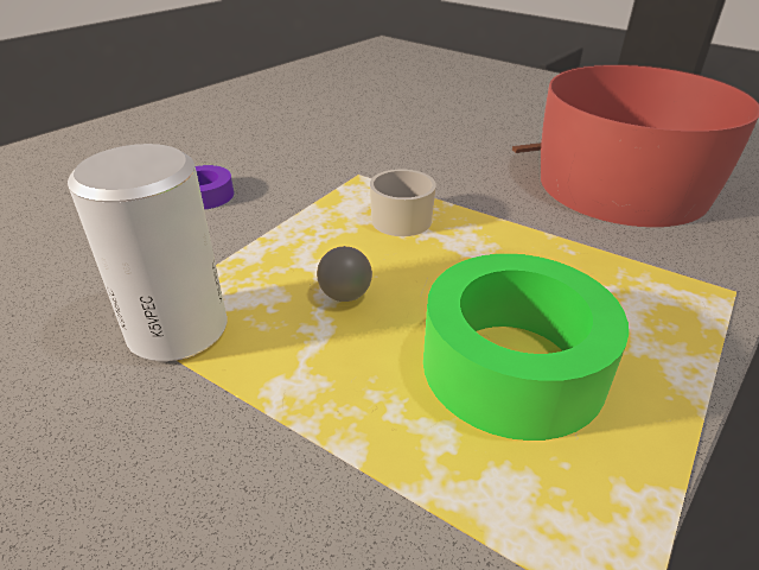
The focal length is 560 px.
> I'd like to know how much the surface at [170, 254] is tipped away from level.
90°
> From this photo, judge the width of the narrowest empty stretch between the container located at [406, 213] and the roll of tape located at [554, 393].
106 millimeters
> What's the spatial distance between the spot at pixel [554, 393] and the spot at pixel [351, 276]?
157 millimeters
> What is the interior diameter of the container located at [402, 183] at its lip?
50 millimeters
